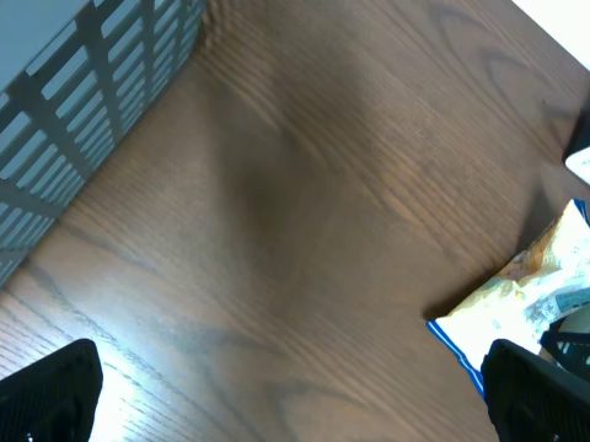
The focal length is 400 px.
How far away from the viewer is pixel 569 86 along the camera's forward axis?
1.732 ft

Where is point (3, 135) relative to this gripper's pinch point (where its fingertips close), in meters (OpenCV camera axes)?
(-0.114, -0.068, 0.060)

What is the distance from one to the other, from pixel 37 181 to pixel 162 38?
11.9 cm

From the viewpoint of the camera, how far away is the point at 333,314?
400mm

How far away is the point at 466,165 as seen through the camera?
0.467 metres

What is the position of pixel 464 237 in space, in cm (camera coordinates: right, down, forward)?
(19.1, 1.9, 45.4)

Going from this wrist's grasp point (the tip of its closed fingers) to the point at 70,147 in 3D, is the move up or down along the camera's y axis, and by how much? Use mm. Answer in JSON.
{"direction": "up", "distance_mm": 79}

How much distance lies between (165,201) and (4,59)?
244 millimetres

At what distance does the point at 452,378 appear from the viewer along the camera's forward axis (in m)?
0.428

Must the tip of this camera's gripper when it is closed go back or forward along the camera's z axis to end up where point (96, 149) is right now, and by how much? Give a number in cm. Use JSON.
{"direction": "forward", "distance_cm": 20.5}

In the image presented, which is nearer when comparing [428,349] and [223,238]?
[223,238]

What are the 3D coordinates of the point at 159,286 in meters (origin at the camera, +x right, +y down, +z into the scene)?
(-0.123, 0.059, 0.358)

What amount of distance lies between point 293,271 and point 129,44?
24.9cm

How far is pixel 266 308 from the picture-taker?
0.382 meters

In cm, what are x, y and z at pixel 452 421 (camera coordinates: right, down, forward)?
(16.7, 21.3, 42.2)

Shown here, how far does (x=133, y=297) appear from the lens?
0.351m

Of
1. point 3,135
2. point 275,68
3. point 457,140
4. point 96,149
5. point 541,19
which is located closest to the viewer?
point 3,135

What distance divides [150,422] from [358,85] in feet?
1.286

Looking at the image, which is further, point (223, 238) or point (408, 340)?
point (408, 340)

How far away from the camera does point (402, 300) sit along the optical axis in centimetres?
42.3

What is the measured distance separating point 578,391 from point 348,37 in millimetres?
443

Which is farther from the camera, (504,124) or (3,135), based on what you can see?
(504,124)

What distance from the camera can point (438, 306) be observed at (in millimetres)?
434

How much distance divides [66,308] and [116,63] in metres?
0.224

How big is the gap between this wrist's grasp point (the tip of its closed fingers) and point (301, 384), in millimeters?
313

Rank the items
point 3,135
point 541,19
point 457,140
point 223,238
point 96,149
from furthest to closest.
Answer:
point 541,19, point 457,140, point 223,238, point 96,149, point 3,135

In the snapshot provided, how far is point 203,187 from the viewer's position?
0.380m
